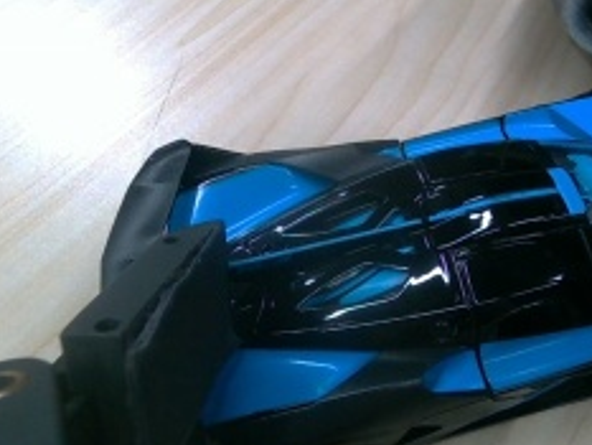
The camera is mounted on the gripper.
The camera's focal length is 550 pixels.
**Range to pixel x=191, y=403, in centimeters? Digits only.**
8

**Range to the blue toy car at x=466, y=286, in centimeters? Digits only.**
9

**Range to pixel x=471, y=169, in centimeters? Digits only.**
10

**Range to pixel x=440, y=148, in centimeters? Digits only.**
10

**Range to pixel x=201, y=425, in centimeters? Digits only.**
8

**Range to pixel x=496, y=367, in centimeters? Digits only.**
10

